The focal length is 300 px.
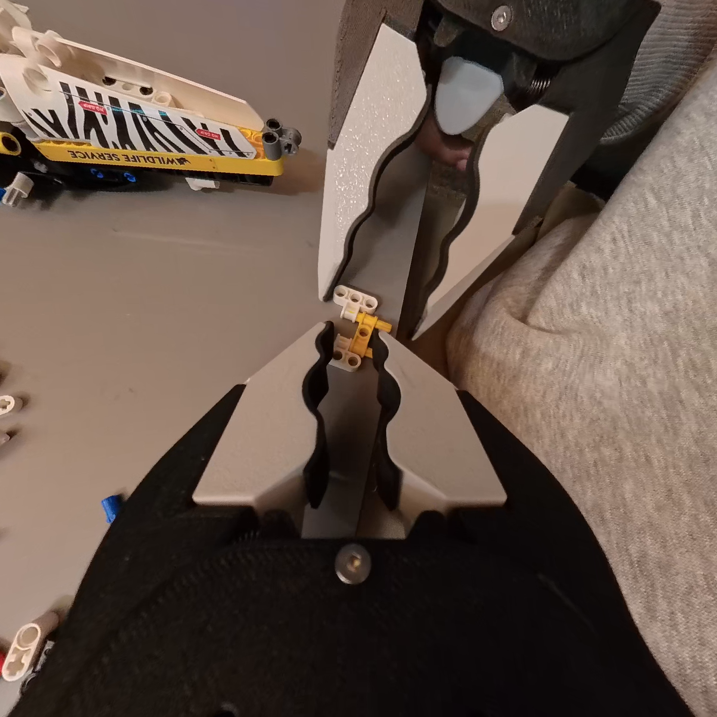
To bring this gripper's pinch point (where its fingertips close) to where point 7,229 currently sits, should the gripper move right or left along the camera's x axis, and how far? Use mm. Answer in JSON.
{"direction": "left", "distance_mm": 170}

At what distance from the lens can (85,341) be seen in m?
0.14

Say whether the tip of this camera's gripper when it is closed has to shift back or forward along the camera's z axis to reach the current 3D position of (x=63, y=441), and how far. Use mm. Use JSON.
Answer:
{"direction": "back", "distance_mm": 28}

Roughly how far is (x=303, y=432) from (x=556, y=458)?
112 millimetres

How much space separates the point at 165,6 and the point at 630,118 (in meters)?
0.30

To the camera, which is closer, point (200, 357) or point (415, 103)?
point (415, 103)

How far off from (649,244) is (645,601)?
0.14 m

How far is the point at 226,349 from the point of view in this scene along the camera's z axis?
5.69 inches

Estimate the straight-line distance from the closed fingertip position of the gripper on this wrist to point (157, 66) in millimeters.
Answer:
211

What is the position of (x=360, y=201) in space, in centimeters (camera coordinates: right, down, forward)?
(0.1, -6.6, 12.7)

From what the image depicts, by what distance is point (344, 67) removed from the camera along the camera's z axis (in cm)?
10.9

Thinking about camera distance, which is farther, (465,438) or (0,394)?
(0,394)

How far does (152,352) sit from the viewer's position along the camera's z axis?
0.14 meters

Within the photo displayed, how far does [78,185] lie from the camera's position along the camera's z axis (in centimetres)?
15.3

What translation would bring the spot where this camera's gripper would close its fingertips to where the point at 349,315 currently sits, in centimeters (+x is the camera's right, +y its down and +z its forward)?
(-0.5, -0.8, 0.2)

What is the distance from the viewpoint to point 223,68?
194mm

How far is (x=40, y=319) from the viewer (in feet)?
0.45

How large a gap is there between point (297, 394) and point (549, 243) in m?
0.18

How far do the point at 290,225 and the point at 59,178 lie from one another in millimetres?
108

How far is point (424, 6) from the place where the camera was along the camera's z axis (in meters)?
0.10

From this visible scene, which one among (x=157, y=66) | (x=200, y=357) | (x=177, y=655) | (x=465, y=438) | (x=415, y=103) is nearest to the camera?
(x=177, y=655)

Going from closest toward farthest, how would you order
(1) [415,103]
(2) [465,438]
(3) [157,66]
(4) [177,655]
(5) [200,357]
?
(4) [177,655] → (2) [465,438] → (1) [415,103] → (5) [200,357] → (3) [157,66]

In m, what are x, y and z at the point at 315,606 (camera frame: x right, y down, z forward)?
(-0.006, 0.037, 0.045)

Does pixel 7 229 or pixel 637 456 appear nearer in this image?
pixel 637 456

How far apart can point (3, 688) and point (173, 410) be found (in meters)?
0.10

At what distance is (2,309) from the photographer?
0.14 m

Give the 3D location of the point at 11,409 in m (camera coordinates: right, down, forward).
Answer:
(-0.140, 0.021, 0.121)
